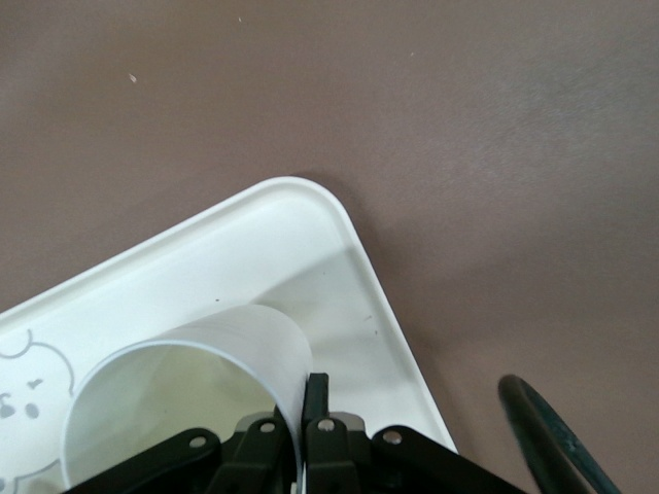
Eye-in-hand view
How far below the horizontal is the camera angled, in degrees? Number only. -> 82
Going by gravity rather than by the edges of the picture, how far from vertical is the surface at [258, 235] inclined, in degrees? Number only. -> 88
